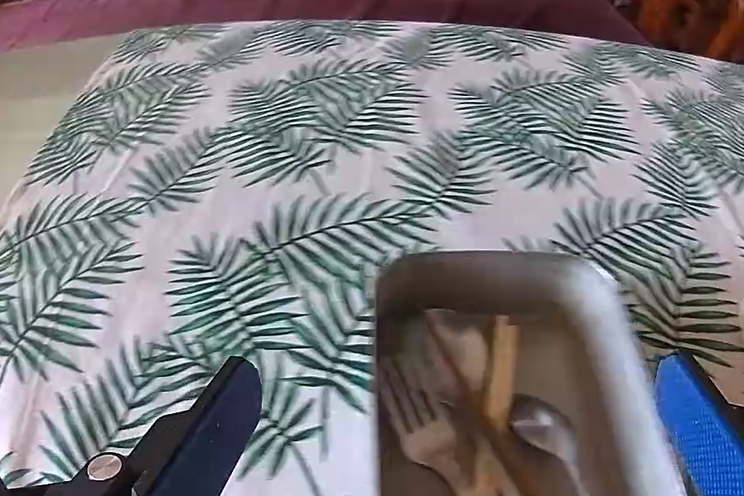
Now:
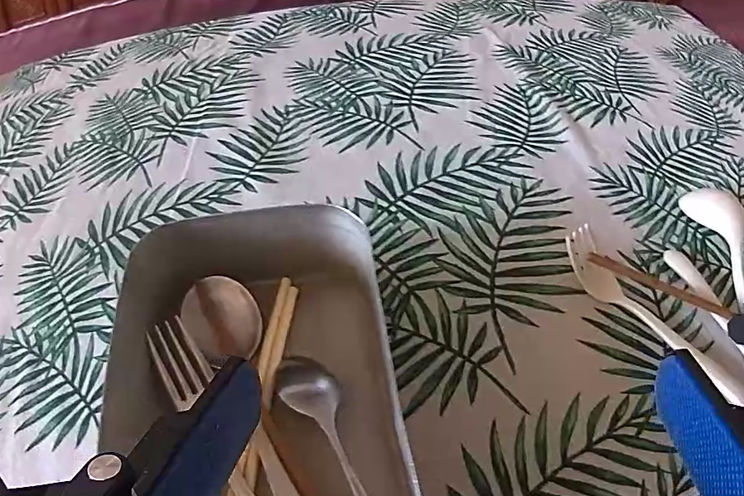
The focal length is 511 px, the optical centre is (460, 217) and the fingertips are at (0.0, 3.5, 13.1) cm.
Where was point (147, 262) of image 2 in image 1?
[385, 291]
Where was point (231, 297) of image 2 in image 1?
[462, 333]
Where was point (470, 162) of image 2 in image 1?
[643, 217]
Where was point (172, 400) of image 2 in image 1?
[398, 434]
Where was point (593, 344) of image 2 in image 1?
out of view
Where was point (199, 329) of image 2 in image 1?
[435, 364]
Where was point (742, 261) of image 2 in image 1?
out of view
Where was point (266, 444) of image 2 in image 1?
[504, 476]
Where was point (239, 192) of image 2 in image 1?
[430, 217]
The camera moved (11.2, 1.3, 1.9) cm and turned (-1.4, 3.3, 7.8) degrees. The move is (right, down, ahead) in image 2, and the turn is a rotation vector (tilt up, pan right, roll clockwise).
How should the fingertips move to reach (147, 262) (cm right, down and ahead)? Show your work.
In image 1: (385, 291)
Lens distortion: too large to triangulate
Estimated depth ≈ 22.0 cm
Right of the camera ≈ -15.7 cm
Down from the camera ≈ 2.2 cm
From the fingertips = (right, down, depth) − fingertips = (-15.7, 2.2, 22.0) − (0.0, 3.5, 13.1) = (-15.7, -1.3, 8.9) cm
Is that point where the fingertips would close? no
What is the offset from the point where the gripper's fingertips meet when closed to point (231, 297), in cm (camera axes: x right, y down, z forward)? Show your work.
In image 1: (462, 333)
Lens distortion: too large to triangulate
Estimated depth ≈ 24.4 cm
Right of the camera ≈ -11.9 cm
Down from the camera ≈ 4.1 cm
From the fingertips = (right, down, depth) − fingertips = (-11.9, 4.1, 24.4) − (0.0, 3.5, 13.1) = (-11.9, 0.6, 11.3) cm
Is that point where the fingertips would close? no
